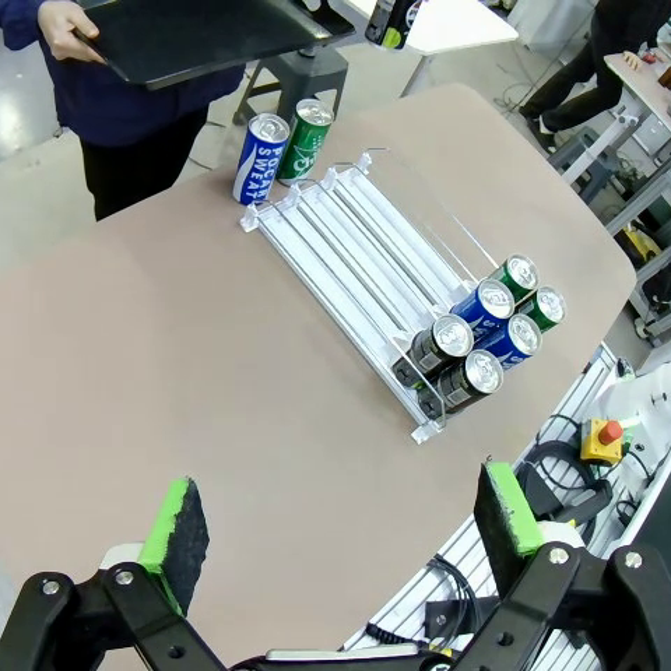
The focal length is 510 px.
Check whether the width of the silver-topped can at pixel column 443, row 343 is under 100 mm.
Yes.

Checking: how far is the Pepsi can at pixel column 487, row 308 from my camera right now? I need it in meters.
0.554 m.

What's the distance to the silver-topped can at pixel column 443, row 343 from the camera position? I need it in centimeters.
54.0 cm.

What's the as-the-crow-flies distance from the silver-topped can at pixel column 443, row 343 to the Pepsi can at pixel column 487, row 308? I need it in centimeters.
7.2 cm.

